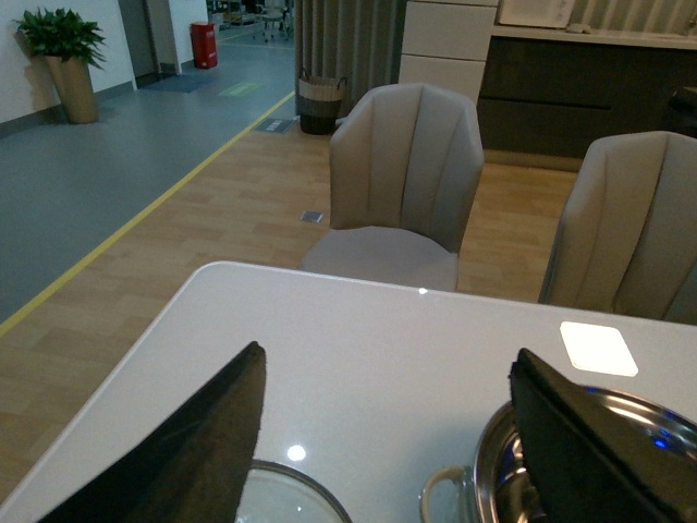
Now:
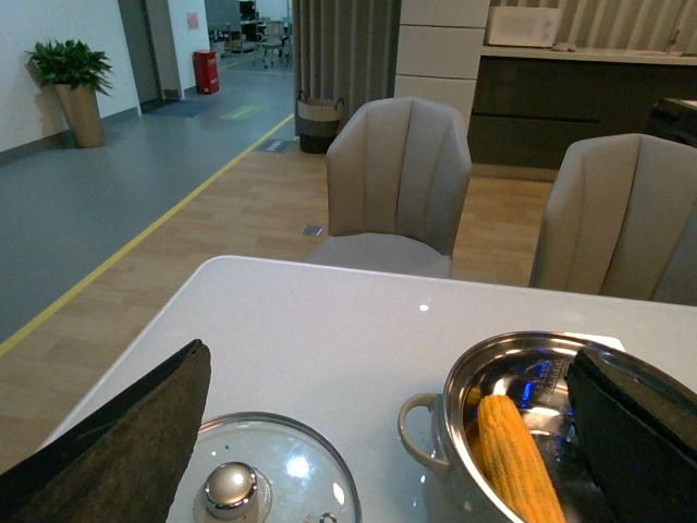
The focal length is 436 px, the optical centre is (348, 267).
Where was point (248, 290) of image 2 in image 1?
[245, 303]
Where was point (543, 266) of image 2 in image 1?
[558, 271]
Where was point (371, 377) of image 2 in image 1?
[379, 413]
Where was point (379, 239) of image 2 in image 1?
[383, 232]
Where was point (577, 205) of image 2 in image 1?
[597, 208]
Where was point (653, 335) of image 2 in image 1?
[686, 364]
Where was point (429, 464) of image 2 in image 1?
out of view
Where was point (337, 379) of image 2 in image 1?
[341, 416]
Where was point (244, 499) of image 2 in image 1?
out of view
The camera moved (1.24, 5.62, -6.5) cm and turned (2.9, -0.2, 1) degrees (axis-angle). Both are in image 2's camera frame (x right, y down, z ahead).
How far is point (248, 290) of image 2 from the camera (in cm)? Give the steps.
Same point in image 1: (245, 303)
Lens distortion: small
Corrected for the turn = (245, 303) rotated by (-2.9, 0.2, -1) degrees = (247, 327)
Disparity in y = 327 - 290 = 37 px
Pixels from centre = 327 - 267 = 60 px
Depth = (focal length * move down - pixels from centre * move ahead) / disparity = (436 * 5.62 - 60 * (-6.5)) / 37 = (2450.32 - (-390)) / 37 = 2840.32 / 37 = 76.8 cm
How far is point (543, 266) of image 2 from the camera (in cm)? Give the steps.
Same point in image 1: (558, 271)
Lens distortion: small
Corrected for the turn = (558, 271) rotated by (-2.9, 0.2, -1) degrees = (560, 289)
Disparity in y = 289 - 266 = 23 px
Pixels from centre = 289 - 267 = 22 px
Depth = (focal length * move down - pixels from centre * move ahead) / disparity = (436 * 5.62 - 22 * (-6.5)) / 23 = (2450.32 - (-143)) / 23 = 2593.32 / 23 = 112.8 cm
